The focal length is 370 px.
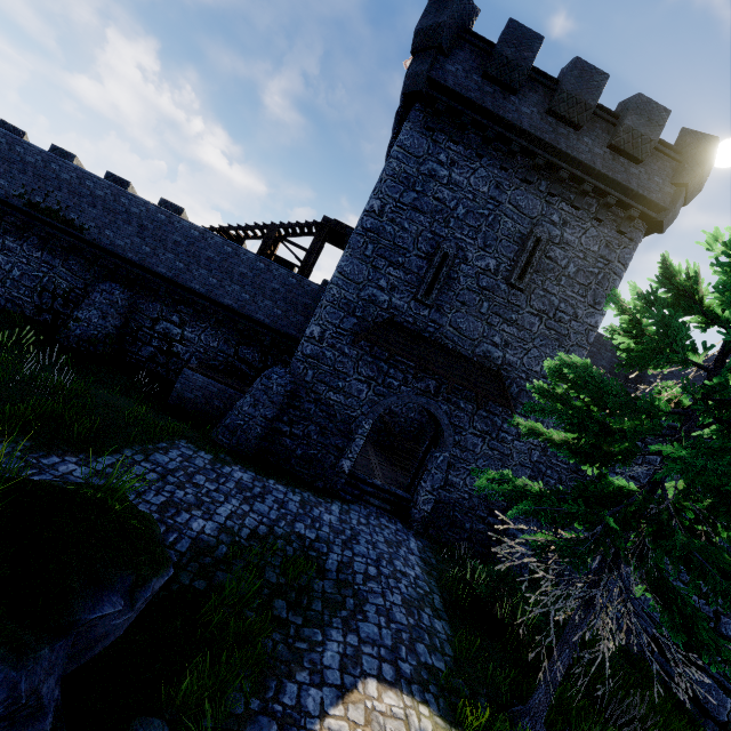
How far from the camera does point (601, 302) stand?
13695mm

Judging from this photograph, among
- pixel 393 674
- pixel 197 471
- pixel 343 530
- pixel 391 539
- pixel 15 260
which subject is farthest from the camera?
pixel 15 260

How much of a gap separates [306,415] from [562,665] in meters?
9.31

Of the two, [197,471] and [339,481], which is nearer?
[197,471]

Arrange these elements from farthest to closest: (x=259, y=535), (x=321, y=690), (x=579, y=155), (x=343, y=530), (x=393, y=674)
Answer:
(x=579, y=155) > (x=343, y=530) > (x=259, y=535) > (x=393, y=674) > (x=321, y=690)

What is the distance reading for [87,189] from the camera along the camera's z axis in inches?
596

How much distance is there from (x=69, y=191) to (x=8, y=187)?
2.35 m

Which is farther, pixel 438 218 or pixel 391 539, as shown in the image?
pixel 438 218

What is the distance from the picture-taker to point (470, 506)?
13586 millimetres

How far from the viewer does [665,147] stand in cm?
1318

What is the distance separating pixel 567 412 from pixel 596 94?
41.4 ft

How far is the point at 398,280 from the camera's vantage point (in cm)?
1312

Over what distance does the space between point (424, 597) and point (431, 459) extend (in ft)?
19.3

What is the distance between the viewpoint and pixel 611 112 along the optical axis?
1296 centimetres

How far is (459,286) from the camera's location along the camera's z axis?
13.3m

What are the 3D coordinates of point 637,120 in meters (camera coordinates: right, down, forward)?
(9.30, -8.36, 12.48)

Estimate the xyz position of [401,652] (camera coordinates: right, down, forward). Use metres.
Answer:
(0.64, 5.11, 6.51)

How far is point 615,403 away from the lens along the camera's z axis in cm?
552

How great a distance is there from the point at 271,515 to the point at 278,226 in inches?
502

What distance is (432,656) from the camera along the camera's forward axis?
22.4 feet

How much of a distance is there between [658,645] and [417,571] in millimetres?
8364

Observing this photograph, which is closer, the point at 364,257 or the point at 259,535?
the point at 259,535

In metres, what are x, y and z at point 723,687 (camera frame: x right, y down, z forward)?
(9.31, 8.36, 9.50)
